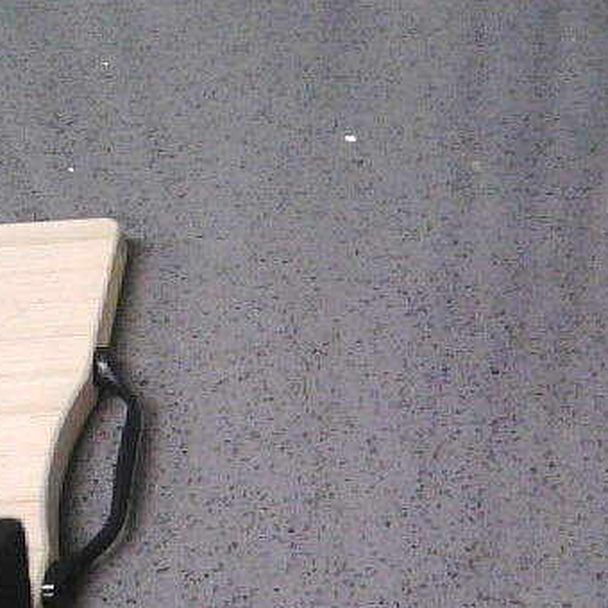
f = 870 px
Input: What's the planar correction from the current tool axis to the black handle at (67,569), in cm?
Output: left: 9.0, down: 10.8
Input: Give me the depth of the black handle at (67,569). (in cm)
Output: 29.9
